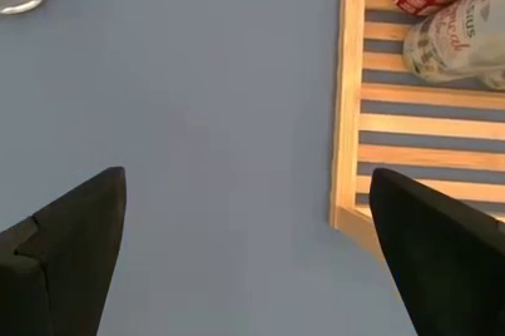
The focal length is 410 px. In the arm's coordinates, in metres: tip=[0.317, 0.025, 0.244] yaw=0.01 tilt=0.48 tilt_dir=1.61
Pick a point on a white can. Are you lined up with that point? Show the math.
White can: at (500, 29)
Where the gripper would land: (229, 174)
Gap right in the image: about 0.153 m
Gap up in the image: about 0.084 m
Image right, in the arm's axes = (cos(yaw), sin(yaw)) = (cos(0.01), sin(0.01)) = (1.000, 0.010)
Image up, in the arm's axes = (-sin(yaw), cos(yaw)) = (-0.010, 1.000)
Move = gap right * image right + gap up * image up = 0.153 * (1.000, 0.010) + 0.084 * (-0.010, 1.000) = (0.152, 0.086) m
Target = tip + move = (0.317, 0.025) + (0.152, 0.086) = (0.469, 0.111) m
Distance to move = sqrt(0.152^2 + 0.086^2) = 0.175 m
Lined up (within 0.02 m)? 0.175 >= 0.02, so no
